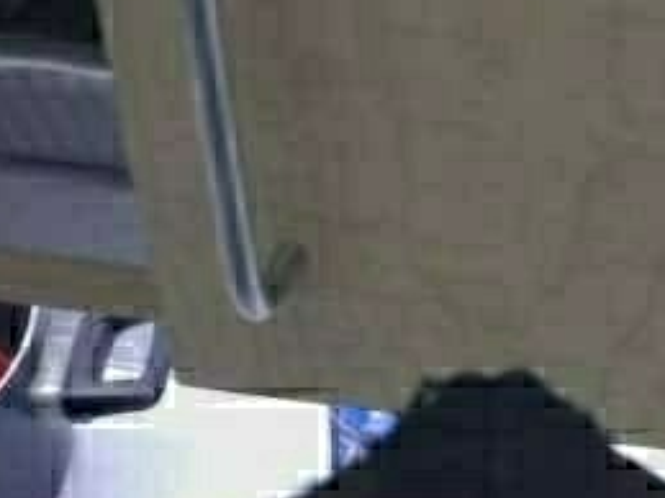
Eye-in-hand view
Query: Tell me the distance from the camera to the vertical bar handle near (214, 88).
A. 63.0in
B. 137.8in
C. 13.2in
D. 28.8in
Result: C.
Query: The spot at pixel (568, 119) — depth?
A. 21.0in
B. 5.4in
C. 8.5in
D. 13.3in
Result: D.
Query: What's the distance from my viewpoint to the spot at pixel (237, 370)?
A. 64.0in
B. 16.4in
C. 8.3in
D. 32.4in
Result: B.
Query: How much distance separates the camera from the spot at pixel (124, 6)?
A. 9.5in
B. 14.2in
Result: B.
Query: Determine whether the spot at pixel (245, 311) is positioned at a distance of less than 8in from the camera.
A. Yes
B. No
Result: B.
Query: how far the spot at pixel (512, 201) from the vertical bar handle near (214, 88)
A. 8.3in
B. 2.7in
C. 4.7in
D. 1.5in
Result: B.
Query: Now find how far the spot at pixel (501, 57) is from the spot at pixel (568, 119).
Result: 0.7in
